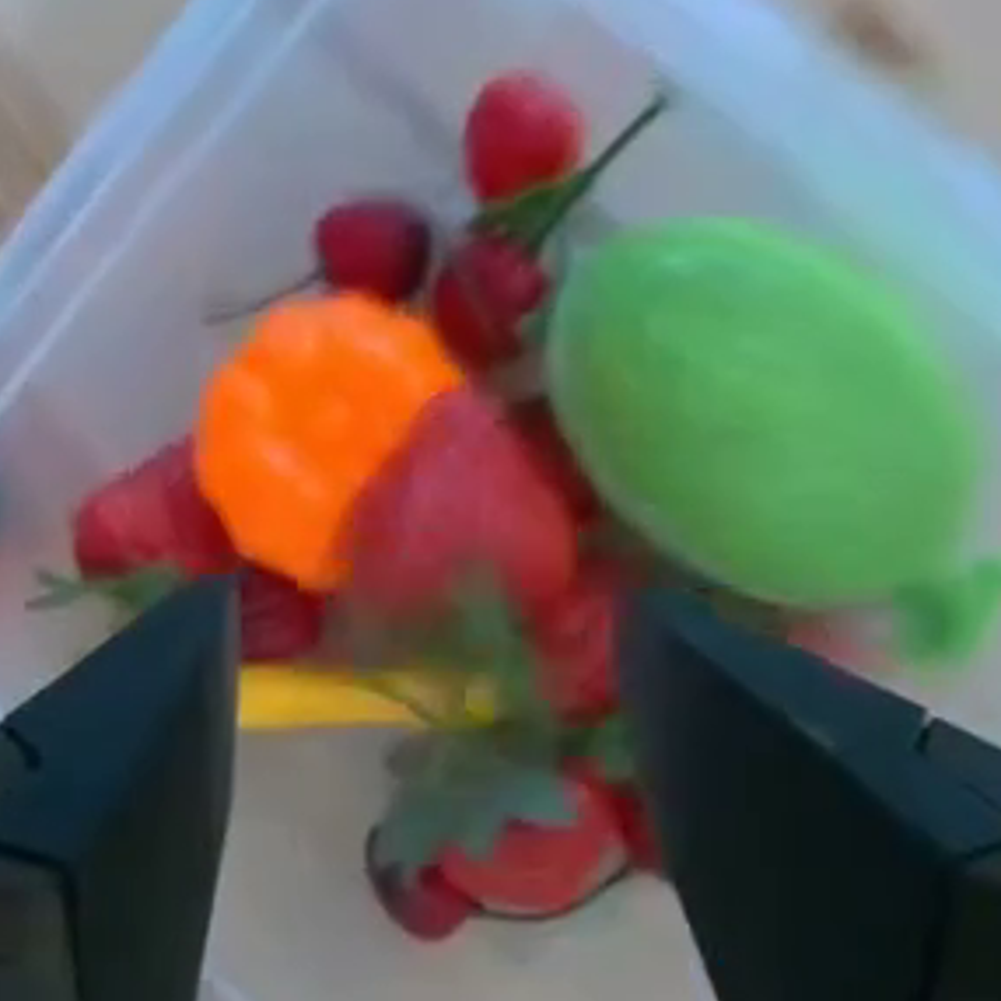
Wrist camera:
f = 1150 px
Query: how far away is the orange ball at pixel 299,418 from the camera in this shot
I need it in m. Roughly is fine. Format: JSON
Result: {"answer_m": 0.20}
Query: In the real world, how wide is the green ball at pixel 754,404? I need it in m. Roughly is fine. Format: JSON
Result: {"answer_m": 0.07}
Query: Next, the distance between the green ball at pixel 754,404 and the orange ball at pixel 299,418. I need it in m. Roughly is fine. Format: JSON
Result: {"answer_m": 0.07}
